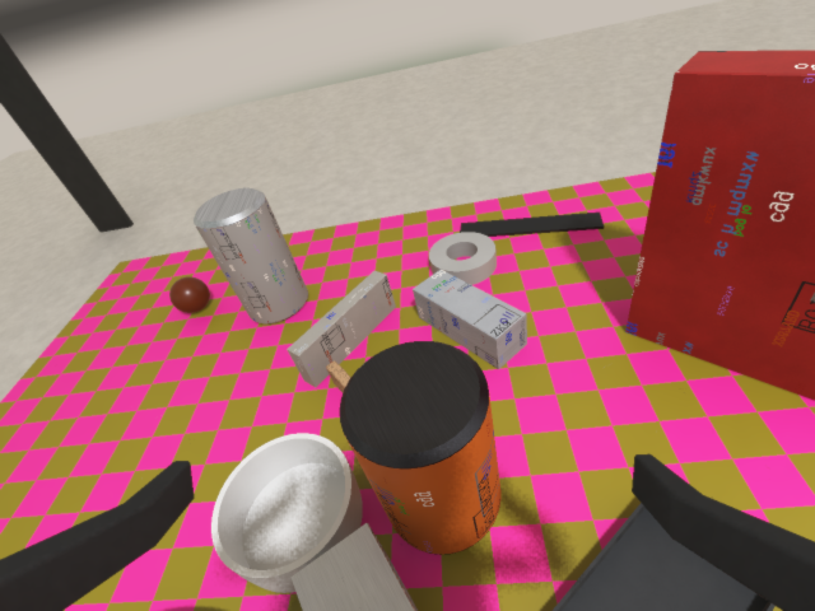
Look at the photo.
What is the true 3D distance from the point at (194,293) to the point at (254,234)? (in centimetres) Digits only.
13.3

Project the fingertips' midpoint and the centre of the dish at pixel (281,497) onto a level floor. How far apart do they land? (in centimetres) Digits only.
12.8

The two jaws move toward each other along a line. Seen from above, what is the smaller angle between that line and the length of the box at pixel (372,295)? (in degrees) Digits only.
52

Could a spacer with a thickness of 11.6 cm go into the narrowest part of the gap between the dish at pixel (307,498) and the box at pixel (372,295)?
No

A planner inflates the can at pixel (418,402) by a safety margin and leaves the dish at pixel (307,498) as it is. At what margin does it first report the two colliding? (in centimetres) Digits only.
1.4

